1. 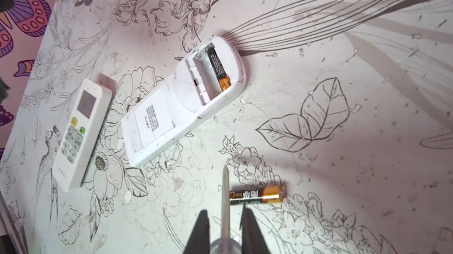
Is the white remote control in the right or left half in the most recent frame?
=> left
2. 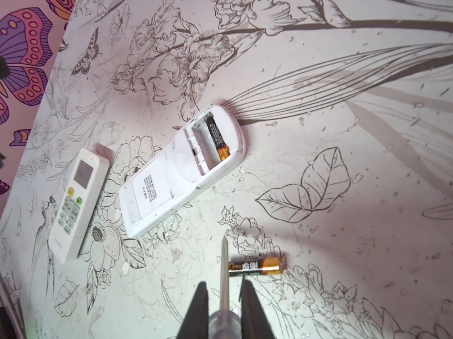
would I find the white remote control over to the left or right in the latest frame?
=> left
